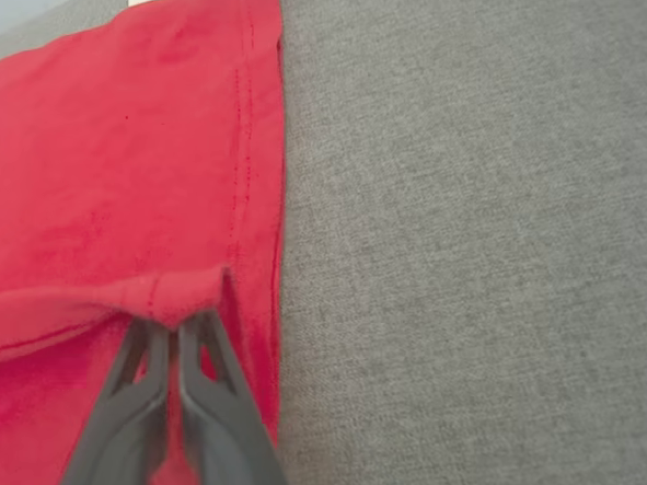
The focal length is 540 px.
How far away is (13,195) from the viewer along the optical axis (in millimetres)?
206

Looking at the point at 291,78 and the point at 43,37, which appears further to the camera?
the point at 43,37

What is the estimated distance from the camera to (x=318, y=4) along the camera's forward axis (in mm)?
244

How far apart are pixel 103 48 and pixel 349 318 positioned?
0.192 m

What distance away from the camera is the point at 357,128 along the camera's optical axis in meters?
0.194

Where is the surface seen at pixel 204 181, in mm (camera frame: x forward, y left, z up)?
(189, 42, 22)

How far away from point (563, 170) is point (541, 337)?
5.3cm

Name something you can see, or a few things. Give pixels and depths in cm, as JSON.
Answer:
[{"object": "garment", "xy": [16, 160], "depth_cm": 21.9}]

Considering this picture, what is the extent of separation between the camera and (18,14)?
1.527 ft

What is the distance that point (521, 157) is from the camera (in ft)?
0.582

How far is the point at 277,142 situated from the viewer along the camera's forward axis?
19.4 cm

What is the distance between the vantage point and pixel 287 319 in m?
0.156

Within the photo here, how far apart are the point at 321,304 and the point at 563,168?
7.8cm

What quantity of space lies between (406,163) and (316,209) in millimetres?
31

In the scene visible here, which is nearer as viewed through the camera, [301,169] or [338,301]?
[338,301]

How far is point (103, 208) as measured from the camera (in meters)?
0.189

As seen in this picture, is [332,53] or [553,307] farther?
[332,53]

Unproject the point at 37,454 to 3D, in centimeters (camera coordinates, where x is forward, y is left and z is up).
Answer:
(13.8, 8.2, -6.2)
